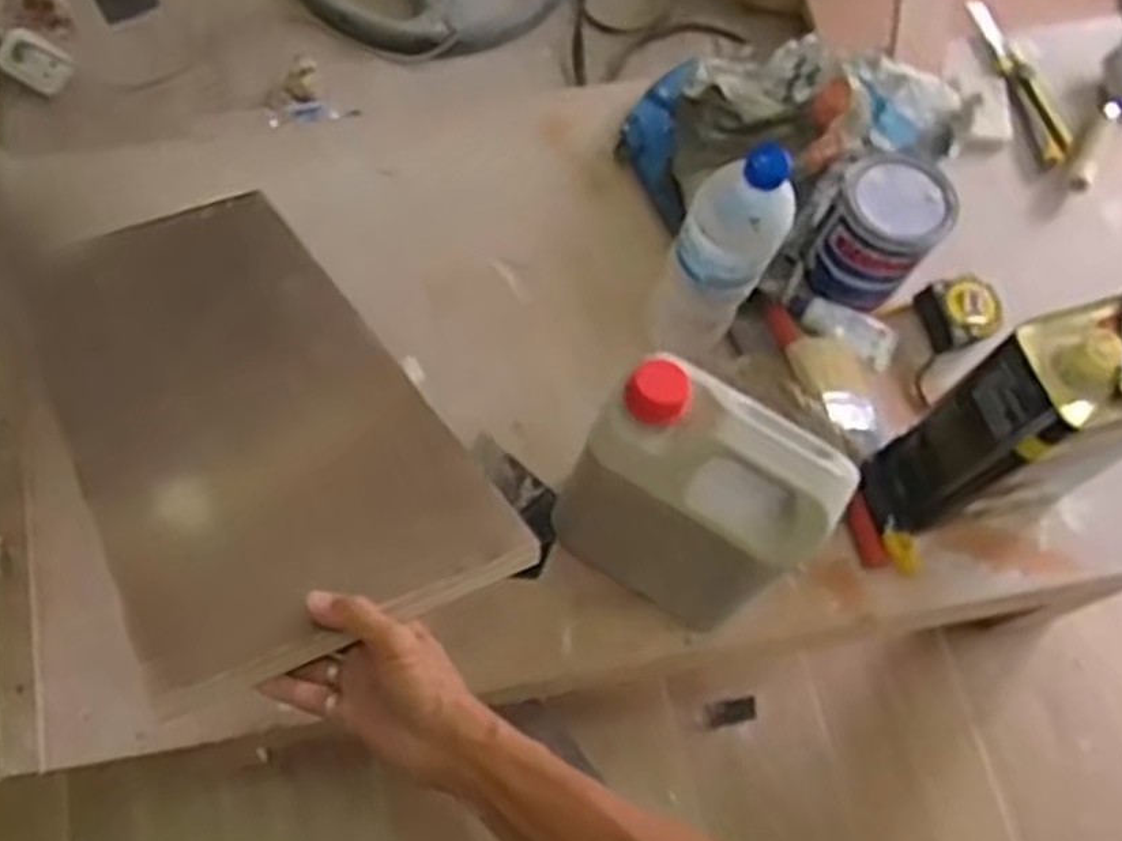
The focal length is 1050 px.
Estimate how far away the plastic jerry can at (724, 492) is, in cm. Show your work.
Endpoints: (595, 418), (818, 551)
True size ≈ 20.3 cm
Size in the image = √((818 - 595)² + (551 - 418)²) = 260 px
Depth = focal length × true size / size in the image = 1050 × 20.3 / 260 = 82.0 cm
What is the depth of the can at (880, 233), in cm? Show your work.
Endpoints: (921, 160), (841, 305)
True size ≈ 15.3 cm
Size in the image = √((921 - 841)² + (305 - 160)²) = 166 px
Depth = focal length × true size / size in the image = 1050 × 15.3 / 166 = 96.8 cm
